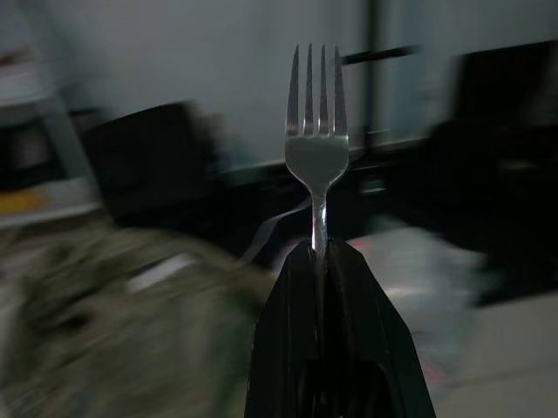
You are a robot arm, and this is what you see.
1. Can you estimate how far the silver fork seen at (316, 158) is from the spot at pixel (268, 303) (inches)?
about 2.3 inches
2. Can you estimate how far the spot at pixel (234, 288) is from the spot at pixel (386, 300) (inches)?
about 22.0 inches
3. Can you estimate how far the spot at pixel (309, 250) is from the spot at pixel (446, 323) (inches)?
about 35.4 inches
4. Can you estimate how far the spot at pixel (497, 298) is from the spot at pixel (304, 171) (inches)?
about 41.3 inches
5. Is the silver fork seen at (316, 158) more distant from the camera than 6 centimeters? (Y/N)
Y
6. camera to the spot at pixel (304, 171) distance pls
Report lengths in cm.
about 11.8 centimeters
